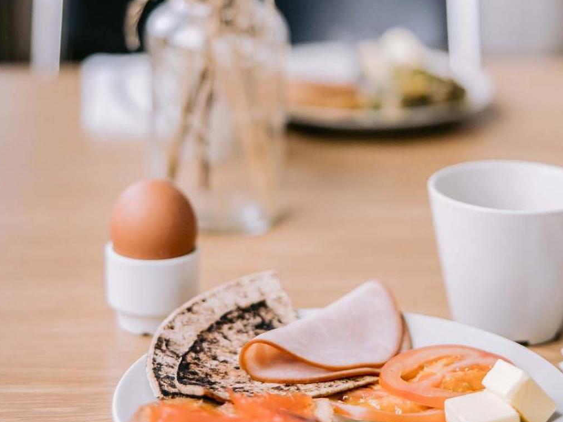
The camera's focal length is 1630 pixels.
**Out of the flatbread wedge and the glass vase, which is closer in? Reply in plain English.**
The flatbread wedge sits closer.

**How far is it from the white coffee mug at (516, 241) over to the flatbread wedge at (223, 339)? Reply in plain English.**
Close to 16.0 centimeters.

**From where this photo was taken, how far away is the white coffee mug? Reply in plain English.**
I'd estimate 84.7 centimeters.

**closer to camera: the spot at pixel (383, 77) or the spot at pixel (54, 351)? Reply in plain English.**
Looks like the spot at pixel (54, 351).

**How much distance lies between the spot at pixel (54, 351) and the glass vase at (218, 109), point to point? Reply in plain English.**
It's about 27.7 centimeters.

